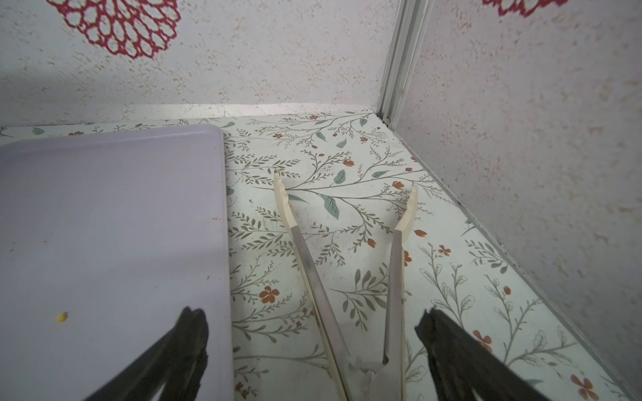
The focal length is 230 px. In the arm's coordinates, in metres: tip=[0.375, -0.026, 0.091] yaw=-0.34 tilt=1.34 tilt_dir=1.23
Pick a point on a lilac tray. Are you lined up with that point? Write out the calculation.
Lilac tray: at (104, 226)
Going straight down, the gripper lands at: (313, 379)
Error right in the picture ≈ -0.204 m
Error up in the picture ≈ 0.110 m
Picture right, in the arm's axes = (cos(yaw), sin(yaw)) = (cos(-0.34), sin(-0.34)) = (0.943, -0.333)
Picture up, in the arm's axes = (-sin(yaw), cos(yaw)) = (0.333, 0.943)
Move = error right × picture right + error up × picture up = -0.204 × (0.943, -0.333) + 0.110 × (0.333, 0.943) = (-0.156, 0.172) m
New position = tip + move = (0.375, -0.026) + (-0.156, 0.172) = (0.219, 0.146) m
Distance to move = √((-0.156)² + 0.172²) = 0.232 m
Lined up (within 0.02 m)? 0.232 ≥ 0.02, so no
